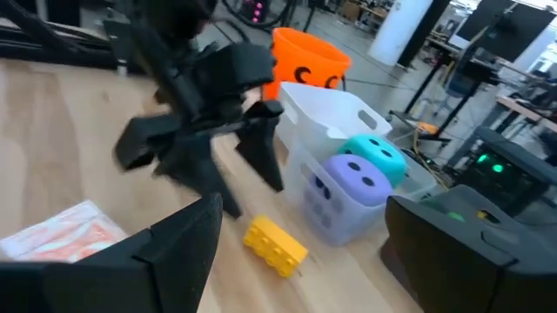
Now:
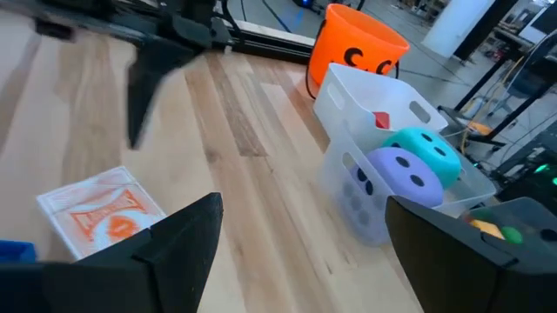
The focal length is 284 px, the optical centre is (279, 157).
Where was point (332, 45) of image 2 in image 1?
[282, 66]
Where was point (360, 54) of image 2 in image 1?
[308, 71]
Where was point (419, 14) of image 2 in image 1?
[362, 28]
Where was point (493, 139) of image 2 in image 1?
[440, 136]
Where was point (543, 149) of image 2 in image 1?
[481, 141]
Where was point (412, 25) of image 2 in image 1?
[358, 38]
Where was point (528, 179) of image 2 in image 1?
[473, 169]
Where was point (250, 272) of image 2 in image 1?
[224, 286]
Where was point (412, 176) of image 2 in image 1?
[363, 178]
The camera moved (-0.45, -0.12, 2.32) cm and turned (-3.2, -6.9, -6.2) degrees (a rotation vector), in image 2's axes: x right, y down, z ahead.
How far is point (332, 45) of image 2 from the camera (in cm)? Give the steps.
Match in image 1: (282, 66)
Lens distortion: small
Without the rotation = (282, 66) rotated by (3.2, 6.9, 6.2) degrees = (328, 50)
Disparity in y = 50 - 45 = 5 px, too small to triangulate
Depth by eye ≈ 51.6 cm
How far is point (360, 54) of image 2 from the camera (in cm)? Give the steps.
Match in image 1: (308, 71)
Lens distortion: small
Without the rotation = (308, 71) rotated by (3.2, 6.9, 6.2) degrees = (354, 57)
Disparity in x = 354 - 360 = -6 px, too small to triangulate
Depth by eye ≈ 50.3 cm
